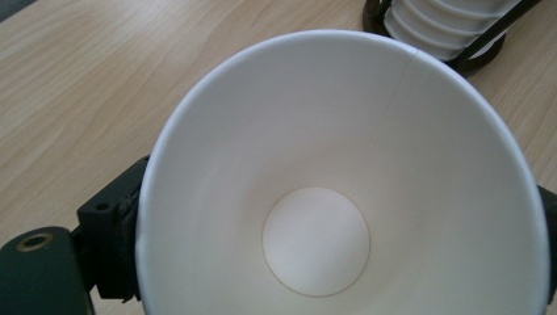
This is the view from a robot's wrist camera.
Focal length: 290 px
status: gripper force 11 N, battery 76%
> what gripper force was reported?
11 N
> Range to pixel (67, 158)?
roughly 19.2 cm
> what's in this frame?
A dark gripper is around an empty white cup seen from above, with a stack of ridged white items in a dark holder at the top right, over a light wood-look surface.
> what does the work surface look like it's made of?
It looks like wood or a wood-grain laminate.
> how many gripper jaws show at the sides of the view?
Two jaws are showing, one on the left and one on the right.
